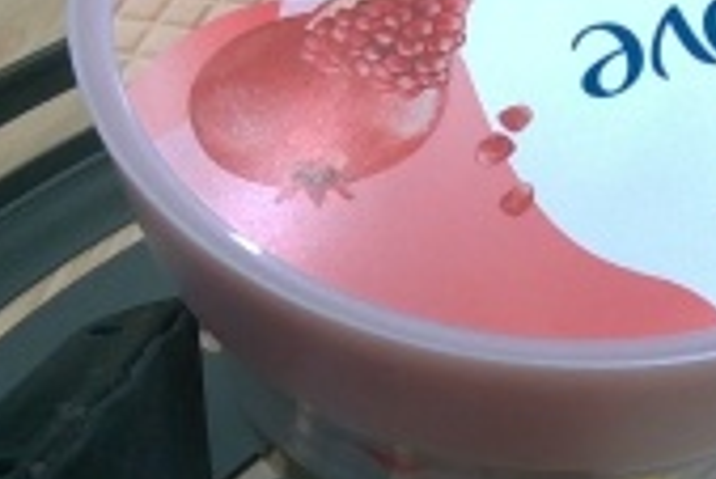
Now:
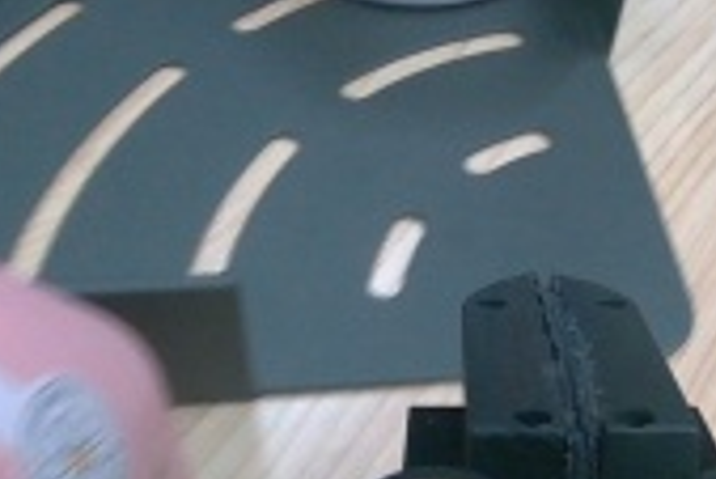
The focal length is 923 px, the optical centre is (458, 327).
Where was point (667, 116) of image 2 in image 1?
hidden
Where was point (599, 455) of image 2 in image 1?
moved
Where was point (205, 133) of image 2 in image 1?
out of view
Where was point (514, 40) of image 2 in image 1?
hidden
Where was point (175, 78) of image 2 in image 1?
out of view
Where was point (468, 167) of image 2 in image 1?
out of view
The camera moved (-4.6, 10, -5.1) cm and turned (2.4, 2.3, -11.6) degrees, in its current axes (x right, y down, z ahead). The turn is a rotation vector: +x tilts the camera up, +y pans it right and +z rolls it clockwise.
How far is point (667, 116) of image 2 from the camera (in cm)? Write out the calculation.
In image 1: hidden, so can't triangulate
Depth by eye ≈ 25.3 cm
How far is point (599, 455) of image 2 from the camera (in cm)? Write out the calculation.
In image 1: it moved, so can't triangulate
Depth by eye ≈ 8.1 cm
